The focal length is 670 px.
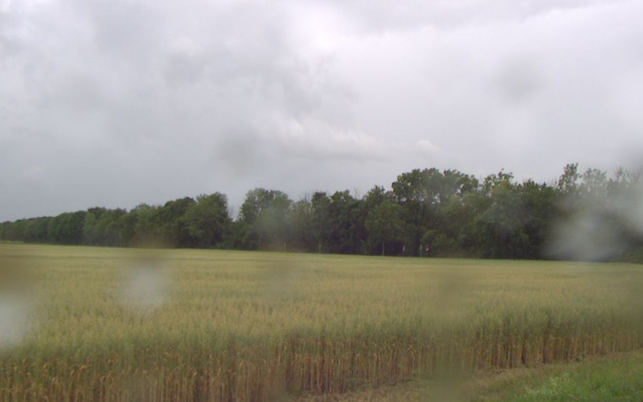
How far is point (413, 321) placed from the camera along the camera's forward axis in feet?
32.5

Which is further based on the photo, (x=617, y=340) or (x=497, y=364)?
(x=617, y=340)

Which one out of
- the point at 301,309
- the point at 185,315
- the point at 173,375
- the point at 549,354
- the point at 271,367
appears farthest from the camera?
the point at 549,354

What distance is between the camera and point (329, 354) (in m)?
8.82

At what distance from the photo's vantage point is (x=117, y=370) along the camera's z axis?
22.7 feet

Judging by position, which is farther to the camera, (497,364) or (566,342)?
(566,342)

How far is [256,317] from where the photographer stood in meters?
9.25

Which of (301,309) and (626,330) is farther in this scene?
(626,330)

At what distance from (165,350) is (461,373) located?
4.74 meters

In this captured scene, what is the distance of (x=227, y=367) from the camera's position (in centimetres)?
783

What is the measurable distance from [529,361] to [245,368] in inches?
220

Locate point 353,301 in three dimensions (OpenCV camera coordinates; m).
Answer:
(0.53, 1.65, 11.34)

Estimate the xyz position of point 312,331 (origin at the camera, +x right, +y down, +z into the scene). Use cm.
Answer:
(-12, 164, 862)

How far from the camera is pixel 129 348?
7.01 metres

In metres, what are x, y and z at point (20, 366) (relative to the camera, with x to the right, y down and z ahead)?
(-2.92, 1.54, 6.32)

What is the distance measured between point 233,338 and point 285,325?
88cm

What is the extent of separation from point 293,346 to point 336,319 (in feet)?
2.29

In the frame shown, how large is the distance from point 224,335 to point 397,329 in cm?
284

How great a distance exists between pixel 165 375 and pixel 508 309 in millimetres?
6520

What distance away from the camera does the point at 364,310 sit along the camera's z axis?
1041cm

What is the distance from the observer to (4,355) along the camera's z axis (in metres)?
6.11

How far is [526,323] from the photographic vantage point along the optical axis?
36.6ft

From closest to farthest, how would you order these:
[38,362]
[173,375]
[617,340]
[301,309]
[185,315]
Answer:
[38,362], [173,375], [185,315], [301,309], [617,340]
